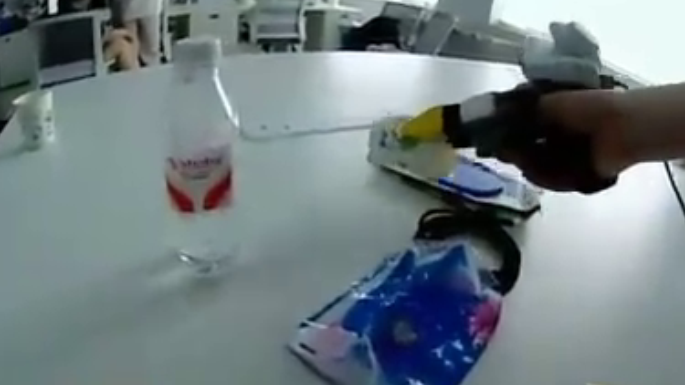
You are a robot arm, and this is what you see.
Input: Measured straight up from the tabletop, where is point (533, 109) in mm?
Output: 146 mm.
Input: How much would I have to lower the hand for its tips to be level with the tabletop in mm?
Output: 99 mm.
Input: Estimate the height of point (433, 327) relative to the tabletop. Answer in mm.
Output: 20 mm.
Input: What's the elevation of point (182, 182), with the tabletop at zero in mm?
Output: 87 mm.
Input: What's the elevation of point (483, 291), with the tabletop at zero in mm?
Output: 22 mm.
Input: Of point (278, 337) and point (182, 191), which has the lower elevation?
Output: Point (278, 337).
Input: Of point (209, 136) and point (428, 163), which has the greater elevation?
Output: Point (209, 136).
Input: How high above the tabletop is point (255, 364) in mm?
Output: 0 mm.
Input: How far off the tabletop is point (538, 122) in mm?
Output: 137 mm.
